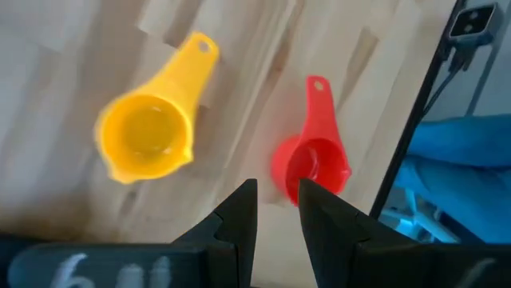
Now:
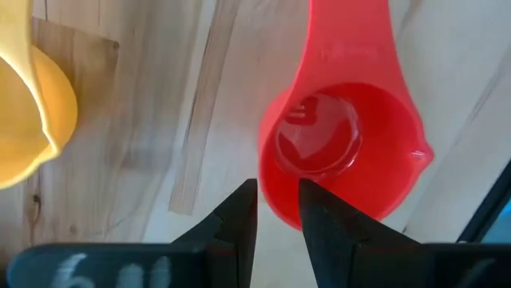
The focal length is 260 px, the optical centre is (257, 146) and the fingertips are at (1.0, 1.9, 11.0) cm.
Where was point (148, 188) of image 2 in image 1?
[203, 190]
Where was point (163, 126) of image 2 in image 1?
[219, 155]
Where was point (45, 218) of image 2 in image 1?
[134, 209]
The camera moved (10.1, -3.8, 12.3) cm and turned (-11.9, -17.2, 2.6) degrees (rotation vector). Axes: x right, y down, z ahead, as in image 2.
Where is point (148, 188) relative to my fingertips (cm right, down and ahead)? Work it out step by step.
In image 1: (203, 190)
Lens distortion: small
With the camera's turn undone = (203, 190) rotated by (11.9, 17.2, -2.6) degrees = (283, 136)
Shift in x = 283 - 148 = 135 px
Pixels from centre = 283 - 257 = 26 px
Depth = (focal length * move right - pixels from centre * move ahead) / shift = (260 * 10.1 - 26 * 12.3) / 135 = (2626 - 319.8) / 135 = 2306.2 / 135 = 17.1 cm
Right of the camera = (x - centre x) * depth / focal length = (148 - 257) * 17.1 / 260 = -7.2 cm
Down from the camera = (y - centre y) * depth / focal length = (188 - 146) * 17.1 / 260 = 2.8 cm
Offset = (right, down, depth) - fingertips = (-7.2, 2.8, 17.1) - (1.0, 1.9, 11.0) = (-8.2, 0.9, 6.1) cm
Between the fingers? no
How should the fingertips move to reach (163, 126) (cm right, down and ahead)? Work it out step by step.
In image 1: (219, 155)
Lens distortion: small
With the camera's turn undone = (219, 155) rotated by (11.9, 17.2, -2.6) degrees = (297, 100)
Shift in x = 297 - 163 = 134 px
Pixels from centre = 297 - 257 = 40 px
Depth = (focal length * move right - pixels from centre * move ahead) / shift = (260 * 10.1 - 40 * 12.3) / 134 = (2626 - 492) / 134 = 2134 / 134 = 15.9 cm
Right of the camera = (x - centre x) * depth / focal length = (163 - 257) * 15.9 / 260 = -5.7 cm
Down from the camera = (y - centre y) * depth / focal length = (126 - 146) * 15.9 / 260 = -1.2 cm
Offset = (right, down, depth) - fingertips = (-5.7, -1.2, 15.9) - (1.0, 1.9, 11.0) = (-6.7, -3.1, 4.9) cm
Between the fingers? no
